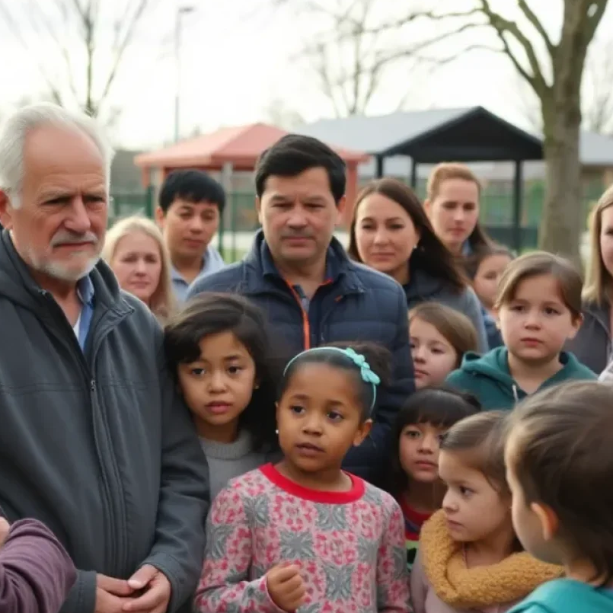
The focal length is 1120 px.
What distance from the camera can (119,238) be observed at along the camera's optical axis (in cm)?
567

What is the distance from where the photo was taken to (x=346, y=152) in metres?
23.2

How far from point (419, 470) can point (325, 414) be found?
0.66m

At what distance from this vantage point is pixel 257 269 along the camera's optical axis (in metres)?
4.08

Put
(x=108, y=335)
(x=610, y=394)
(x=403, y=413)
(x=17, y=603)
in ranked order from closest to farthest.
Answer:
1. (x=17, y=603)
2. (x=610, y=394)
3. (x=108, y=335)
4. (x=403, y=413)

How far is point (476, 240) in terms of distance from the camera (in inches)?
278

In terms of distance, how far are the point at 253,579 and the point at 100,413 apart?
0.75 meters

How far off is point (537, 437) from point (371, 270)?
213cm

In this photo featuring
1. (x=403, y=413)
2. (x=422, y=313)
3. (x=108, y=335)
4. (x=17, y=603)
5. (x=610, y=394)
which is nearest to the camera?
(x=17, y=603)

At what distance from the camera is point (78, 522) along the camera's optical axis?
2842 mm

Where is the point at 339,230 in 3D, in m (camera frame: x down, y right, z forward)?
(-2.56, 1.10, 37.53)

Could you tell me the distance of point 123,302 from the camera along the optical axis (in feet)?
10.4

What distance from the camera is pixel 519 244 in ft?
68.9

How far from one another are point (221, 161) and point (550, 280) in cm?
2295

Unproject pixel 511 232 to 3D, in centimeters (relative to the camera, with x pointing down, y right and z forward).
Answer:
(-186, 517, 2824)

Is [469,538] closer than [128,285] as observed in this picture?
Yes

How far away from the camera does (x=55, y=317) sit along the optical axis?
117 inches

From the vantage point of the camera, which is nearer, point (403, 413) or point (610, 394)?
point (610, 394)

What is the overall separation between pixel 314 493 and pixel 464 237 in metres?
3.65

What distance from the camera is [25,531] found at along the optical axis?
2.14 metres

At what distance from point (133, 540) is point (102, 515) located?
0.41ft

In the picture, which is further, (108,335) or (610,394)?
(108,335)

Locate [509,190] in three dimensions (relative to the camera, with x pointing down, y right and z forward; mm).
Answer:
(-5382, 9455, 52086)
